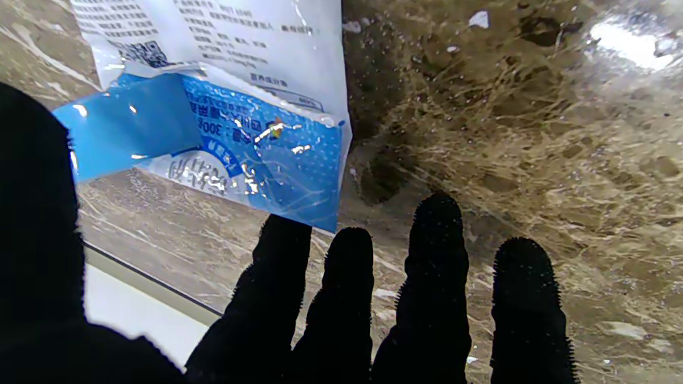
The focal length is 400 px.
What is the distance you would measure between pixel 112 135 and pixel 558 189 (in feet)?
0.499

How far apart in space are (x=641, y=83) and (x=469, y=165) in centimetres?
5.3

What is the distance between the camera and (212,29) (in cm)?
11.8

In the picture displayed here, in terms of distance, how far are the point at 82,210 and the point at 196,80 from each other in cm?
28.8

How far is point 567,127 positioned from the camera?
0.124 m

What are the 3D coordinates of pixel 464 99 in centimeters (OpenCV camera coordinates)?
(3.8, -2.9, 12.7)

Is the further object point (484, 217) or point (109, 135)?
point (484, 217)

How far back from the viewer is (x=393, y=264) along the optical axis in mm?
213

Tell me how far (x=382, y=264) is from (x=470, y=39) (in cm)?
13.2

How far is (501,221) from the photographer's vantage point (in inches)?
6.39

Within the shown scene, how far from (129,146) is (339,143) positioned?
75mm

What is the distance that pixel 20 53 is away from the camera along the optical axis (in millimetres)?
203

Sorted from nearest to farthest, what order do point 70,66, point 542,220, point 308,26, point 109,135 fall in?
point 308,26 → point 109,135 → point 542,220 → point 70,66

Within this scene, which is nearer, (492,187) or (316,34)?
(316,34)

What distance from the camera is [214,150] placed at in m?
0.145

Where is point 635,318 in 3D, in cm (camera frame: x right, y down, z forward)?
(11.8, 5.1, 17.7)

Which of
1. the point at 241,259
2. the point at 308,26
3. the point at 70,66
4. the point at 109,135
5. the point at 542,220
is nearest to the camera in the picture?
the point at 308,26

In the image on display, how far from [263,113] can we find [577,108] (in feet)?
0.303

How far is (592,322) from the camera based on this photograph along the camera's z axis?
0.190m

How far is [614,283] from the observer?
0.545 ft

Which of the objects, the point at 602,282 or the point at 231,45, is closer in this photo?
the point at 231,45

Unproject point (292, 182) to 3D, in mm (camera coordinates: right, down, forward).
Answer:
(-17, -4, 137)

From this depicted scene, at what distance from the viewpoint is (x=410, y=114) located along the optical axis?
0.455 feet
